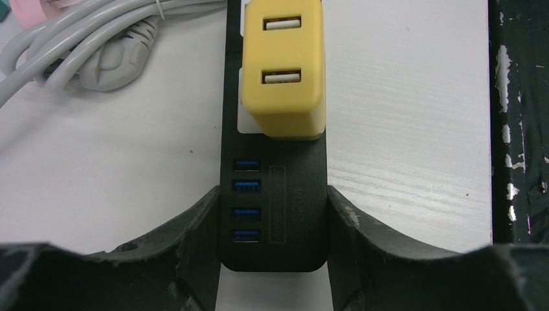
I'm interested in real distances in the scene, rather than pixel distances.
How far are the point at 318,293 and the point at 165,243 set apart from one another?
96 millimetres

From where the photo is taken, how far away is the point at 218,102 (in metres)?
0.177

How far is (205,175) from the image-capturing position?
0.536 feet

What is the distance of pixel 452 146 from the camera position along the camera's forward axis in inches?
6.37

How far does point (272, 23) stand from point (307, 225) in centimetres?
8.0

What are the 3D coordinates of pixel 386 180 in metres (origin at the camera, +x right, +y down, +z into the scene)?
(0.061, 0.013, 0.158)

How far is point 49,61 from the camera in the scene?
14.6cm

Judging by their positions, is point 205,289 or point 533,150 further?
point 533,150

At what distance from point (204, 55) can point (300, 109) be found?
5.05 inches

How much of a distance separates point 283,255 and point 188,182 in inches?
2.98

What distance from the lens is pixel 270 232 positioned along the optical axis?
0.120 metres

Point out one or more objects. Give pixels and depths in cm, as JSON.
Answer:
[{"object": "plug", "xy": [283, 65], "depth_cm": 8.6}]

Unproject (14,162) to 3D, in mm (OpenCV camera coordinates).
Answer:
(-164, 3, 172)

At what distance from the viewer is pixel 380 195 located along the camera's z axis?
0.155 metres

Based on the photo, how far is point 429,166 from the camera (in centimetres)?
15.9

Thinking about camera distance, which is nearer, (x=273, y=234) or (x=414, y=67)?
(x=273, y=234)

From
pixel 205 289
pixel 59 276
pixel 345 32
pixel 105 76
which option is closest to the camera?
pixel 59 276

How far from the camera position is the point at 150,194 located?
0.162 m
